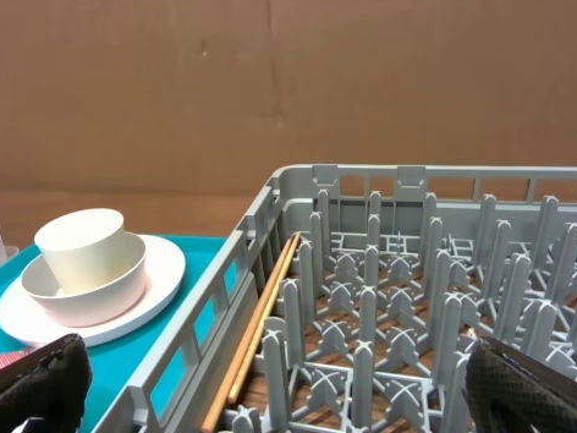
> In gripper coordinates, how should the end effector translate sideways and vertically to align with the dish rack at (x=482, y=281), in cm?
20 centimeters to the right and 15 centimeters down
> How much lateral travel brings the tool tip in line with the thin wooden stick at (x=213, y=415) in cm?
4 centimeters to the left
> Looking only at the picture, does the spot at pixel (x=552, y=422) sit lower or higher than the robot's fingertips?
lower
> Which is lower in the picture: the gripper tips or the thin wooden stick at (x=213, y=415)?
the thin wooden stick at (x=213, y=415)
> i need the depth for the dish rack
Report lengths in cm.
approximately 38 centimeters
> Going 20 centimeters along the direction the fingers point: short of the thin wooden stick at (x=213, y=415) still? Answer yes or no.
no
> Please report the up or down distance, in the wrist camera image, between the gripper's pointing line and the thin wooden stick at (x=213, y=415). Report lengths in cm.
16 centimeters down
